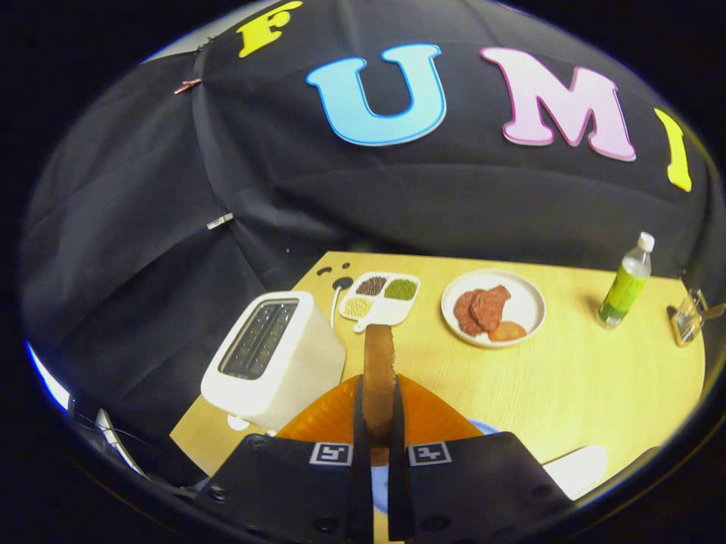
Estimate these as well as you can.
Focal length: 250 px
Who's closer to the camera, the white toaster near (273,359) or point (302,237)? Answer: Looks like the white toaster near (273,359).
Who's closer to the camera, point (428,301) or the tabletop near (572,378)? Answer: Looks like the tabletop near (572,378).
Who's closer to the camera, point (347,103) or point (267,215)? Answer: Looks like point (347,103).
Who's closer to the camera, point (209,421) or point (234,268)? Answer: Looks like point (209,421).
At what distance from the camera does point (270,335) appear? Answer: 288 millimeters from the camera.
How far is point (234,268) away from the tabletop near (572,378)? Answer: Roughly 1028 millimeters in a straight line.
